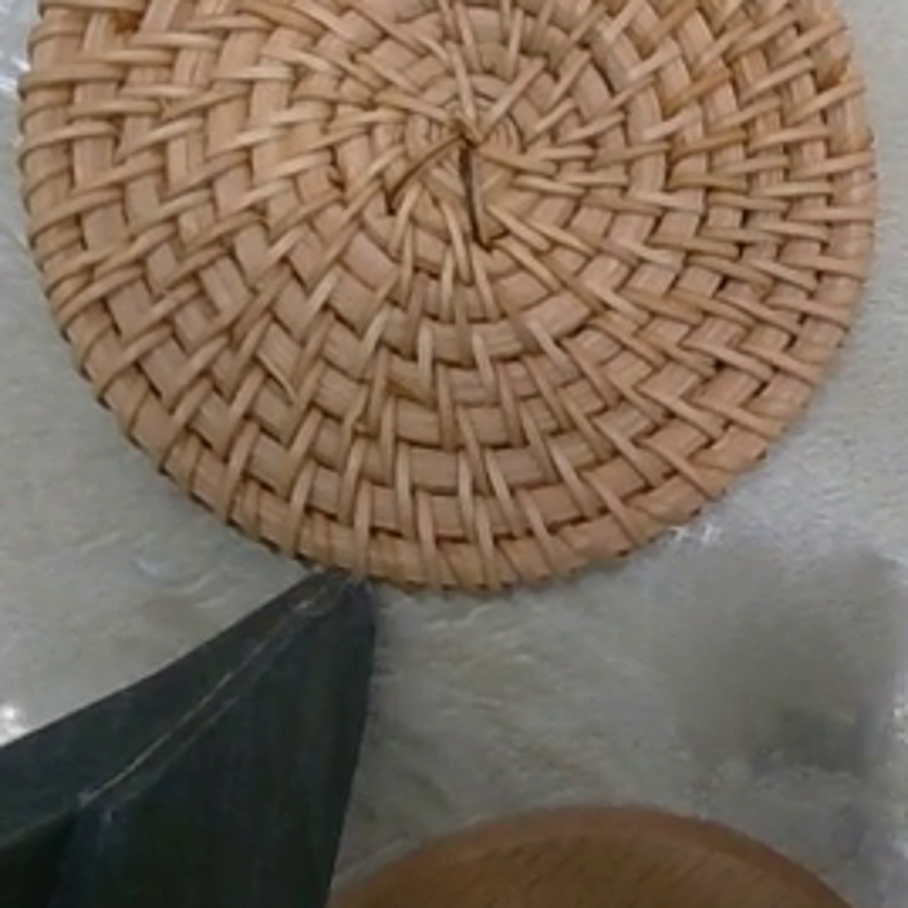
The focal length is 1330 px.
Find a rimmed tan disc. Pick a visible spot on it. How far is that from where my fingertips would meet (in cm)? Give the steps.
Where the fingertips would meet: at (635, 599), depth ≈ 14.9 cm
Rimmed tan disc: at (454, 167), depth ≈ 15.1 cm
Forward = object depth − fingertip depth = 15.1 − 14.9 = 0.2 cm
Right of the fingertips ≈ -2.1 cm
Down from the fingertips ≈ -4.9 cm
Straight-line distance = √(forward² + right² + down²) = √(0.2² + (-2.1)² + (-4.9)²) = 5.3 cm
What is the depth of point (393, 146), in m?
0.151
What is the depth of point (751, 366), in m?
0.153
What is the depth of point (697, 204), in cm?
15.4
